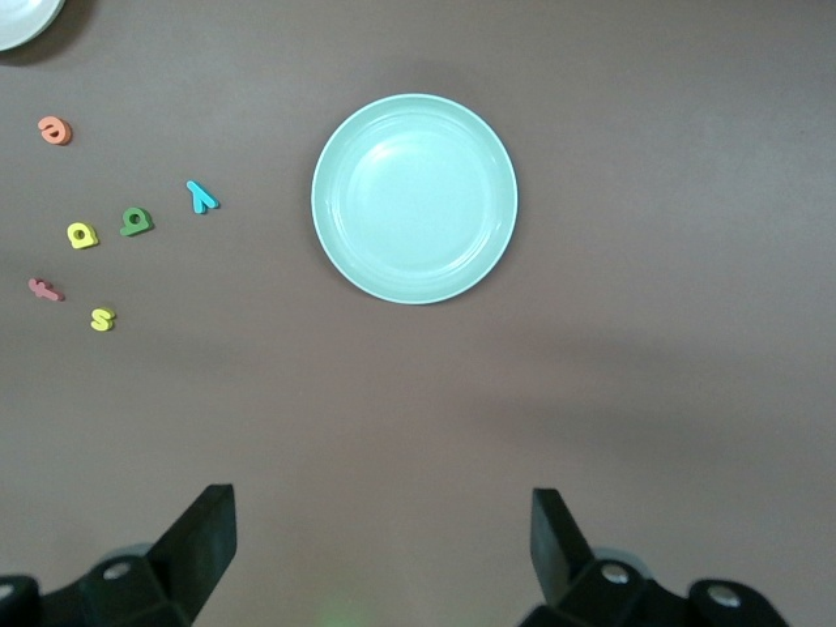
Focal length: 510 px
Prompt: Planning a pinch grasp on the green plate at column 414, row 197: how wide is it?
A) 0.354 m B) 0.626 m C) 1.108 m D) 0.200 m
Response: D

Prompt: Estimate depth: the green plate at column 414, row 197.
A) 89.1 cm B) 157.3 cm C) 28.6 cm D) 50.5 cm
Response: D

